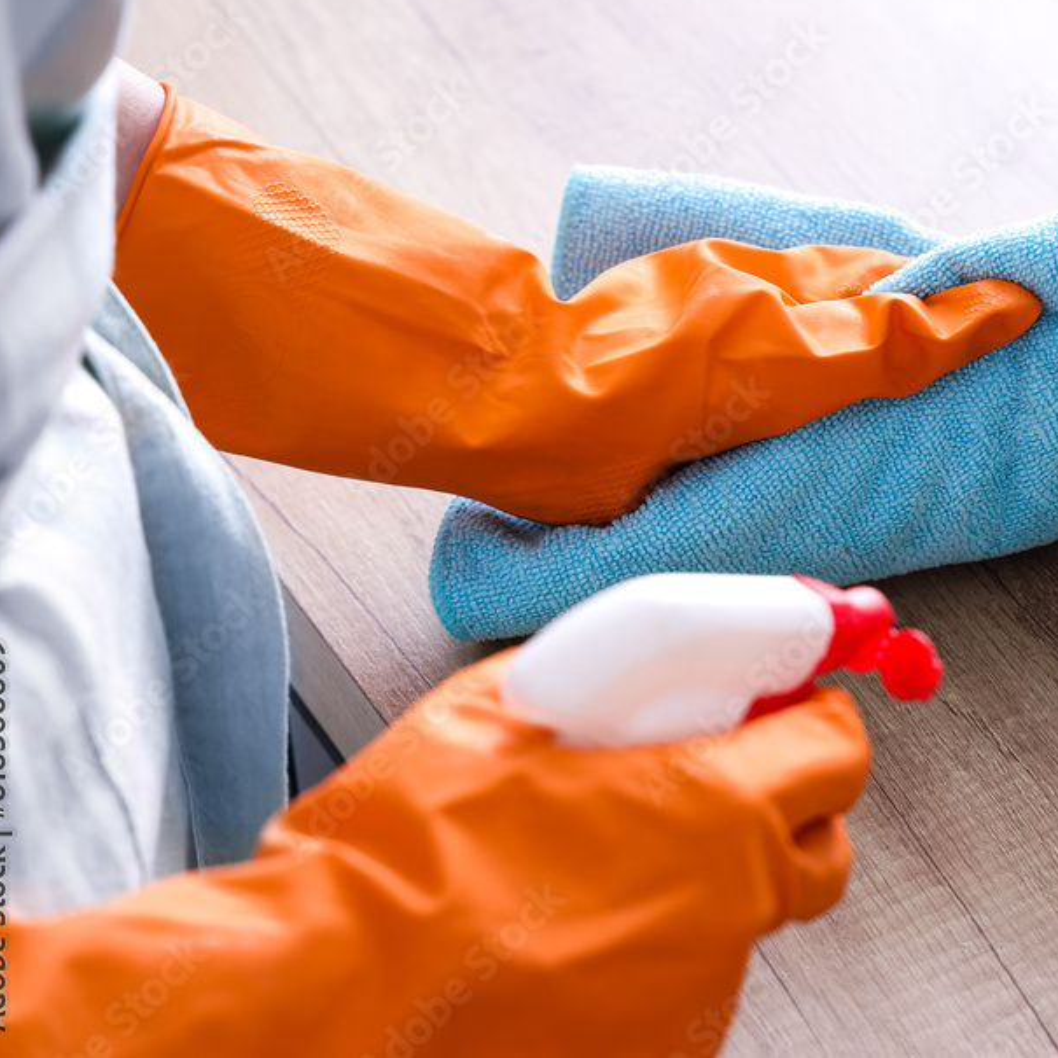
what's the real distance the white spray bottle at [705, 656] to the orange rubber glove at [492, 333]
Answer in cm. Tell me briefly. Close to 21.0 centimeters.
The white spray bottle at [705, 656] — depth in cm? Tell me briefly. Maybe 46.3 centimeters.
